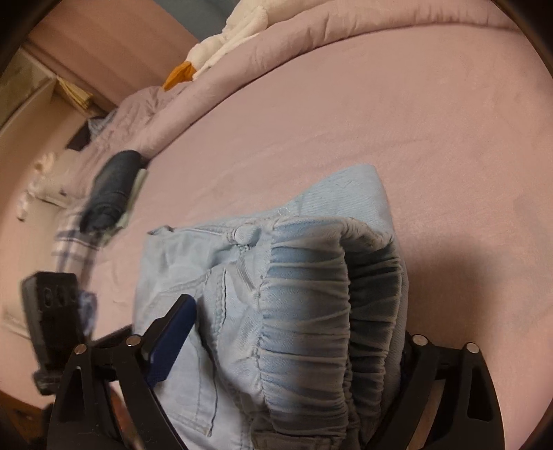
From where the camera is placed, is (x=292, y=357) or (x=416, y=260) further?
(x=416, y=260)

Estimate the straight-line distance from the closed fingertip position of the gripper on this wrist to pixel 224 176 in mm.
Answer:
155

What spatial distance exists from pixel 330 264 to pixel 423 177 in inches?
4.06

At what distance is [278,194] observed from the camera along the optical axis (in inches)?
6.80

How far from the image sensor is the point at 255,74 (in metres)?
0.303

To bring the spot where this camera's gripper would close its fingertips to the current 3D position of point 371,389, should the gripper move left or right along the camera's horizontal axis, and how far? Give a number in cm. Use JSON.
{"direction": "right", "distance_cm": 3.6}

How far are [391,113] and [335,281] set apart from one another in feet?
0.552

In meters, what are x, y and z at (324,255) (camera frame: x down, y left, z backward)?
(0.006, -0.015, -0.066)

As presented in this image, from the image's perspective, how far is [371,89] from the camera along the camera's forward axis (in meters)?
0.166

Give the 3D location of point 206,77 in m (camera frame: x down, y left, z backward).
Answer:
(-0.340, 0.147, -0.342)

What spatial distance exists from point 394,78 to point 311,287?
23.9 cm

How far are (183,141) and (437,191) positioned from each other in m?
0.424

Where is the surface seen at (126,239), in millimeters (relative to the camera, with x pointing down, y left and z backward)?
(3, 303, -357)

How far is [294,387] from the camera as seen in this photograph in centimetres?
5.8

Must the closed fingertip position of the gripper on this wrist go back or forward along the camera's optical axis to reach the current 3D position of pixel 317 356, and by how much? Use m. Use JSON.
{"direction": "back", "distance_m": 0.068}

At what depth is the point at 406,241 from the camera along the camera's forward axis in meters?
0.106

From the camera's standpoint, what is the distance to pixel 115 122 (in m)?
0.755

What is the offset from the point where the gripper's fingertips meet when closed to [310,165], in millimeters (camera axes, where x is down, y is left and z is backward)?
(-95, -27, -38)

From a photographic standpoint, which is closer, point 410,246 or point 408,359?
point 408,359

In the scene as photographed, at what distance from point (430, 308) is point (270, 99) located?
29.2 cm

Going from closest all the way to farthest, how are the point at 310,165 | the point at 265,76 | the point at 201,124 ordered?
the point at 310,165 → the point at 265,76 → the point at 201,124

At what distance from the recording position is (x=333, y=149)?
0.161 m

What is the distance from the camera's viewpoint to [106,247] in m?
0.434

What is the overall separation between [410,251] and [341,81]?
0.688 feet

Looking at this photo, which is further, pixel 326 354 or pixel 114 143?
pixel 114 143

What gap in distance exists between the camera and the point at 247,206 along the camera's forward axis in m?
0.188

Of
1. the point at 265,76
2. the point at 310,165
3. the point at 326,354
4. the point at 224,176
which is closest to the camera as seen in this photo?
the point at 326,354
